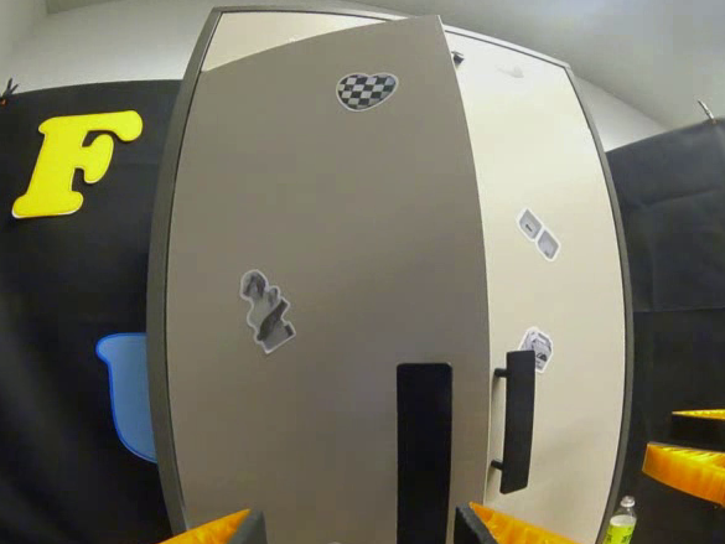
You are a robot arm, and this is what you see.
Checking: how far is the surface at <138, 414> from my camera right now? A rough figure will do. Answer in a sentence. Along the camera's viewing axis, the surface at <138, 414> is 71 cm out.
Judging by depth only, is the surface at <647, 526> nearer to the viewer than the surface at <193, 217>? Nope.
Answer this for the image: the surface at <134, 153> closer to the camera than the surface at <602, 103>? Yep.
If you stretched a string from the surface at <134, 153> straight to the surface at <138, 414>, how long would it be? A rough figure will do. Answer in a sentence. From the surface at <134, 153> to the surface at <138, 414> it is 71 cm.
Measure the straight-line distance from the surface at <602, 103> to the surface at <647, 526>. A rough figure will do. Answer in a sentence. The Euclidean distance from the surface at <602, 103> to the surface at <647, 526> measures 219 cm.
Compute the depth of the surface at <666, 252> in camera coordinates. A rough figure will do. Answer in a sentence. The photo places the surface at <666, 252> at a depth of 82 cm.
What depth does the camera see the surface at <68, 327> at? A rough figure will do. Answer in a sentence. The z-distance from the camera to the surface at <68, 327> is 68 cm.
